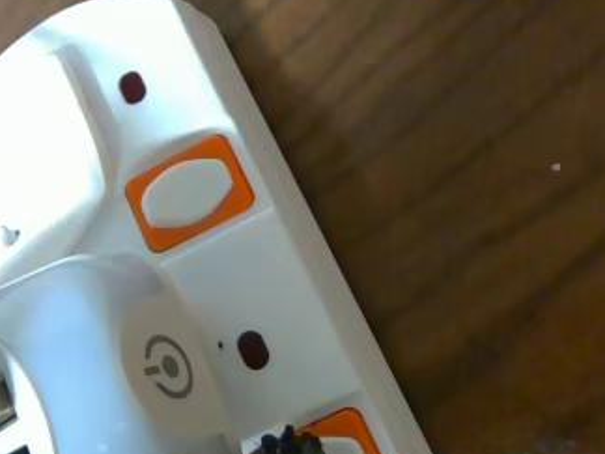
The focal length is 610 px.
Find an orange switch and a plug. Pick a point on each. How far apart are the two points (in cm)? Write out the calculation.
Orange switch: at (189, 195), depth ≈ 11.1 cm
Plug: at (19, 184), depth ≈ 12.3 cm
Gap in the image plane ≈ 3.6 cm
Depth gap = 12.3 − 11.1 = 1.2 cm
Total distance = √(gap in the image plane² + depth gap²) = √(3.6² + 1.2²) = 3.8 cm
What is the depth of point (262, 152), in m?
0.116
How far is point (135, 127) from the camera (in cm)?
11.3
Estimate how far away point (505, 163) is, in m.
0.106
